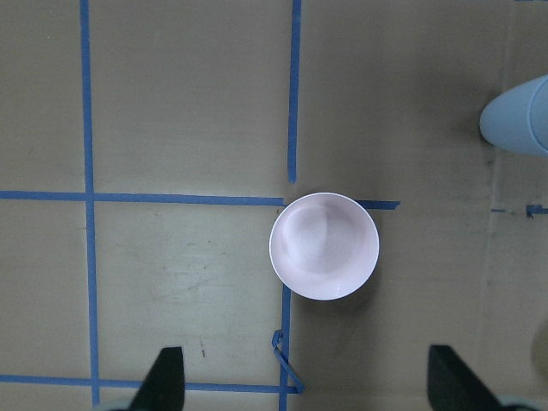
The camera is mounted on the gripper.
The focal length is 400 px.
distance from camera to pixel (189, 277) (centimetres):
49
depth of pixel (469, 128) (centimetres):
46
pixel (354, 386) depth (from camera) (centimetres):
51
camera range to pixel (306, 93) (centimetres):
46
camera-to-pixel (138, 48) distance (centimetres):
46
